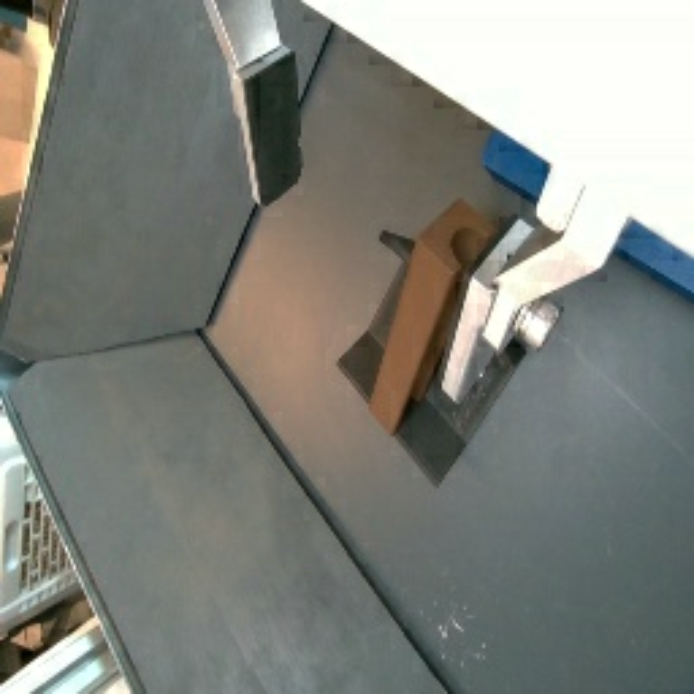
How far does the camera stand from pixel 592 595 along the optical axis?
32.9 centimetres

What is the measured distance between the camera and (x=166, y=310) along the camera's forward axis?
1.640 ft

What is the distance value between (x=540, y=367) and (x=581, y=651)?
0.570 ft

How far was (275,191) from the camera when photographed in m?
0.164

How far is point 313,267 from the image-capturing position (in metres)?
0.439

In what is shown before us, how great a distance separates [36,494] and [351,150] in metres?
0.565

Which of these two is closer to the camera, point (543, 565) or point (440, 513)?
point (543, 565)

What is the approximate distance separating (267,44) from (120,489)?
1.369ft

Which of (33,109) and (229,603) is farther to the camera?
(33,109)

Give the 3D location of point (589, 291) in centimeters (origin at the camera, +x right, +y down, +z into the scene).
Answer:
(19.0, -3.2, 31.8)

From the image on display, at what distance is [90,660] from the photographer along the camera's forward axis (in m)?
0.432

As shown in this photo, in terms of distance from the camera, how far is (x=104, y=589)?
410mm

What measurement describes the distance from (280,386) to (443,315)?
0.797ft

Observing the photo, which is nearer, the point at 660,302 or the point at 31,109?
the point at 660,302

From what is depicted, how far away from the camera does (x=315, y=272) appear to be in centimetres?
43.8

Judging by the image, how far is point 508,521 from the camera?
14.07 inches

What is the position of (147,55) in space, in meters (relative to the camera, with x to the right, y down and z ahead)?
(-0.182, -0.208, 0.398)

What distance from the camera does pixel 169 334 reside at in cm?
52.2

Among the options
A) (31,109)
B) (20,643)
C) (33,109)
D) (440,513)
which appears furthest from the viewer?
(31,109)

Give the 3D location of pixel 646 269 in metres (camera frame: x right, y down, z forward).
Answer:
(0.198, -0.037, 0.270)

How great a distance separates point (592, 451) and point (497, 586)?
11.9 cm

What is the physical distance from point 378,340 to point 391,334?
101 mm

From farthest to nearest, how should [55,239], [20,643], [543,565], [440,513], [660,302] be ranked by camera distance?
1. [20,643]
2. [55,239]
3. [440,513]
4. [543,565]
5. [660,302]
